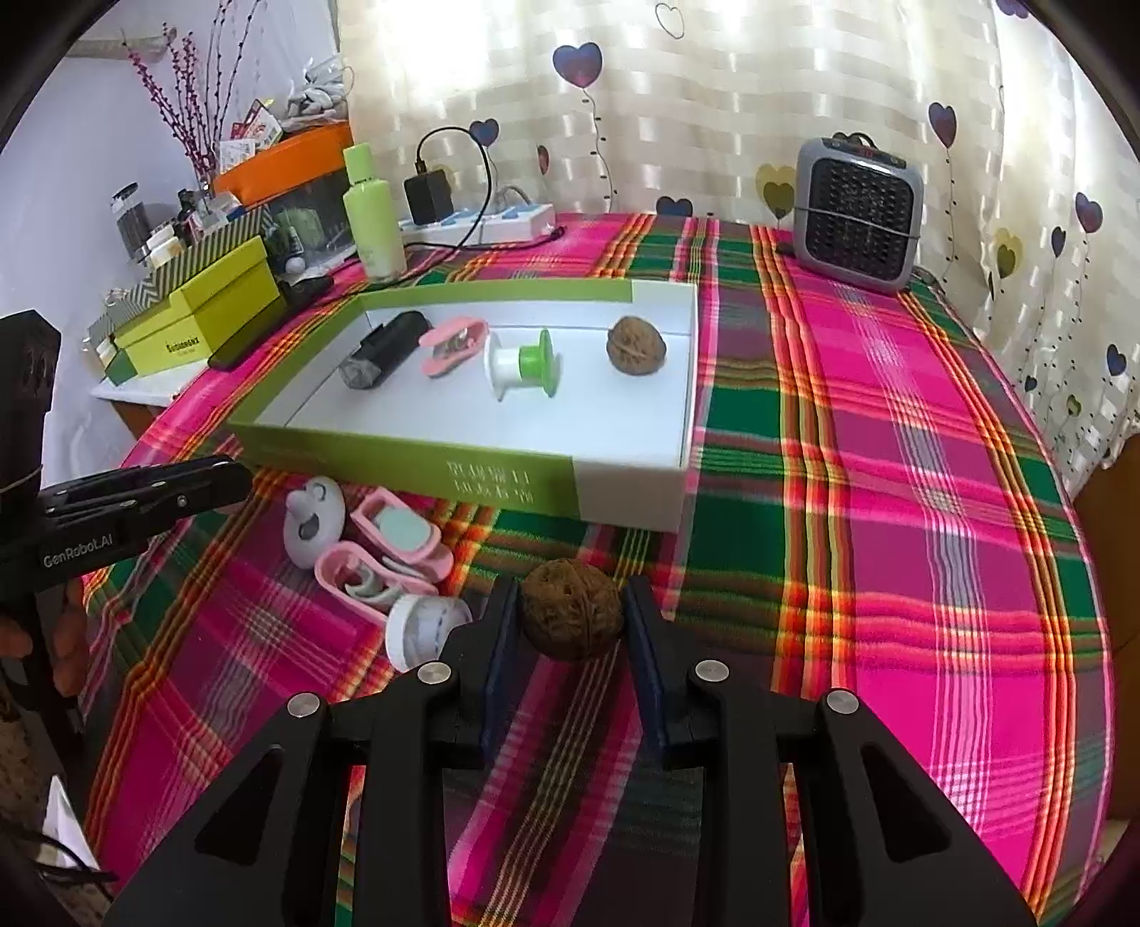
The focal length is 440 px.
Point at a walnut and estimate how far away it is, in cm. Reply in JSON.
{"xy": [571, 620], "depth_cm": 10.6}
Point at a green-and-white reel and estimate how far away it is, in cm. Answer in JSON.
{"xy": [519, 366], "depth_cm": 20.9}
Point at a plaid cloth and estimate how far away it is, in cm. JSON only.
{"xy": [890, 499], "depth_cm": 15.6}
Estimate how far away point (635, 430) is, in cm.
20.0
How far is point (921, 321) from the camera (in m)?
0.265
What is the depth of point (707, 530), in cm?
16.1
